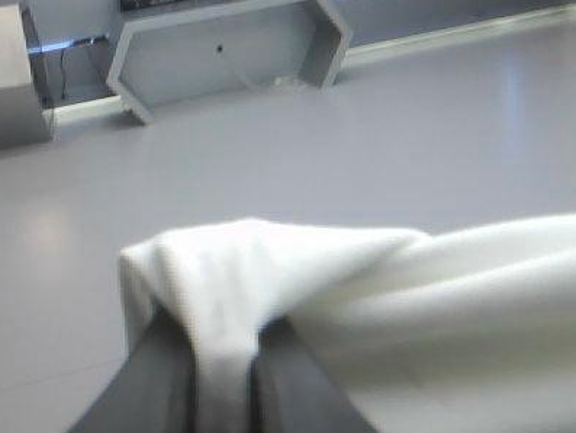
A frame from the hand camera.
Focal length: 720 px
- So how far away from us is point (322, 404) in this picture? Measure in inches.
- Approximately 3.4in.
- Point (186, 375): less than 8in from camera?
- Yes.
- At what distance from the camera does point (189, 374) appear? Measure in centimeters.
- That's 9.4cm.
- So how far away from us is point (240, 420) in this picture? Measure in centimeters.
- About 9.8cm from the camera.
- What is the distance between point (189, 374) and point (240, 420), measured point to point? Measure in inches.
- roughly 0.4in
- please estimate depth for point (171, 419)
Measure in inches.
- I'd say 3.3in.
